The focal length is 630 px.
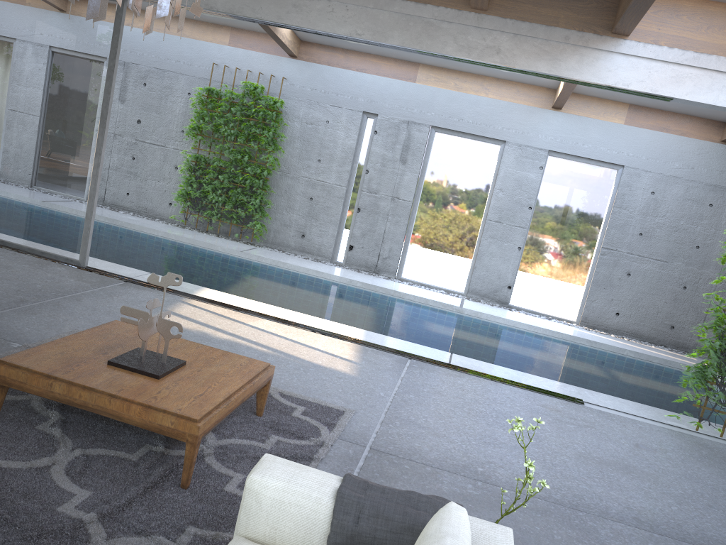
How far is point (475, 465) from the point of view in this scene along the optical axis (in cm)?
390

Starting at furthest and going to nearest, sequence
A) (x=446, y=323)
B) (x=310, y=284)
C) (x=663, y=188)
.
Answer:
(x=663, y=188)
(x=310, y=284)
(x=446, y=323)

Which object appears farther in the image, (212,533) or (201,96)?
(201,96)

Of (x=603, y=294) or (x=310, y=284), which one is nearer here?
(x=310, y=284)

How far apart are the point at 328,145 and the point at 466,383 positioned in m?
5.67

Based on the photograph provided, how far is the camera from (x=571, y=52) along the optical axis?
17.3 feet

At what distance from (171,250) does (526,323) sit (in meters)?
5.11

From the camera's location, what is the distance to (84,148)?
640cm

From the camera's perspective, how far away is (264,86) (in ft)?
32.9

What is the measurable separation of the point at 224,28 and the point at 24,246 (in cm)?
537

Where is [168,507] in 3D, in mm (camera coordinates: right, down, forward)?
(-852, 1026, 2753)

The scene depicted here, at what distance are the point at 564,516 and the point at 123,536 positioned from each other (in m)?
2.32

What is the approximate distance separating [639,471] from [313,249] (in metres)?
6.80

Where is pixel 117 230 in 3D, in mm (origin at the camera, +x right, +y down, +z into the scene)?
(-3681, -632, 9420)

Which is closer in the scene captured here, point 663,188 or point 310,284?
point 310,284

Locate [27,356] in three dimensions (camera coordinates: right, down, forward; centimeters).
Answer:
(-168, 42, 315)

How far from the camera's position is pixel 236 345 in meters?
5.14

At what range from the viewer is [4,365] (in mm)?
3023

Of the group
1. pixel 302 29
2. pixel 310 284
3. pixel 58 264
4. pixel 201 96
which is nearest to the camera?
pixel 302 29

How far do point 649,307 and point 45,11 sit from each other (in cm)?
871

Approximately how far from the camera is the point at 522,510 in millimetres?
3453

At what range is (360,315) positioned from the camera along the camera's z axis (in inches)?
294

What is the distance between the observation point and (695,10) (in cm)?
505
